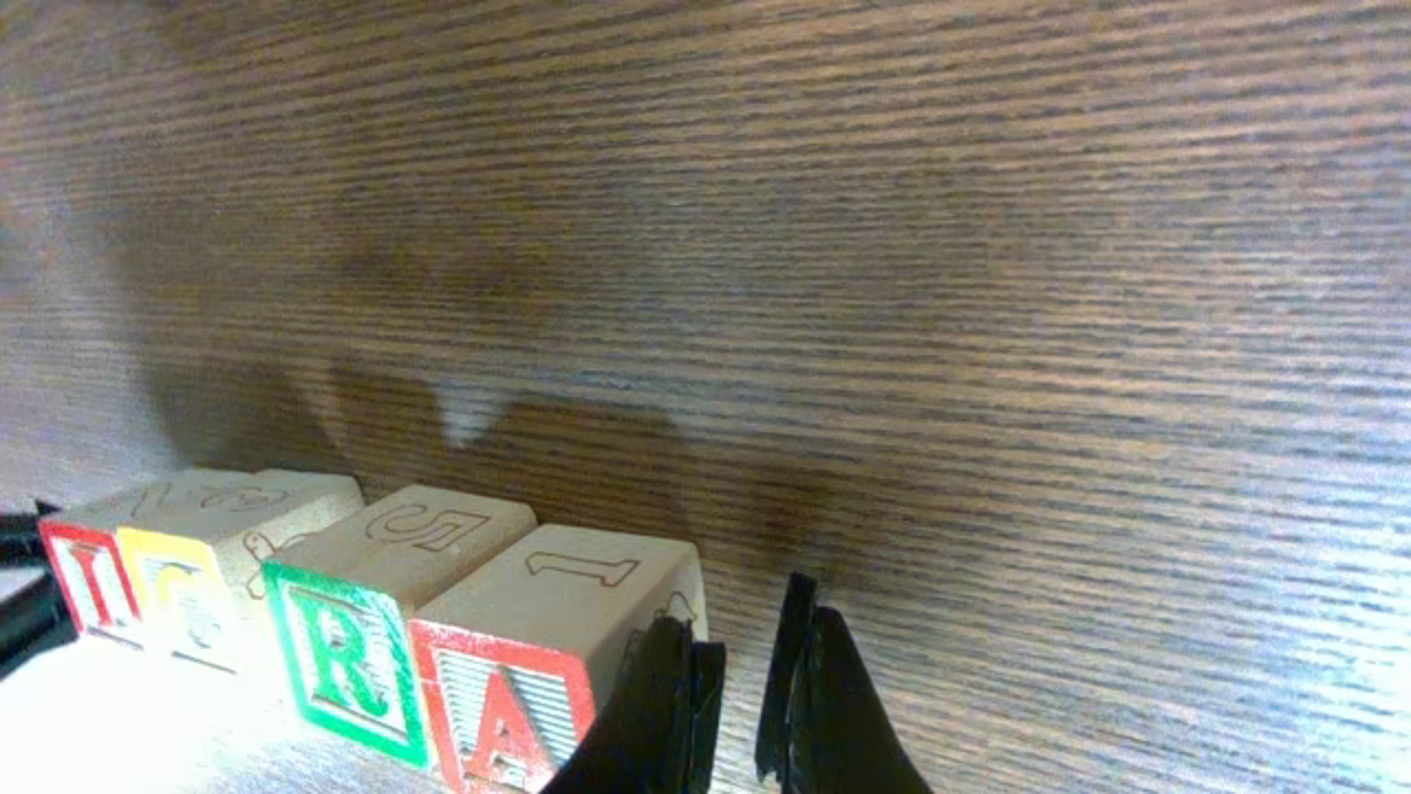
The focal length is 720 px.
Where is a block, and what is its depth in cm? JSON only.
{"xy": [525, 636], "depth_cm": 9.0}
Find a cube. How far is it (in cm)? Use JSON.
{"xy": [76, 530], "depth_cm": 13.8}
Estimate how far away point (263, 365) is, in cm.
14.8
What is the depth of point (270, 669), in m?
0.120
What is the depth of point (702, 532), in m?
0.110
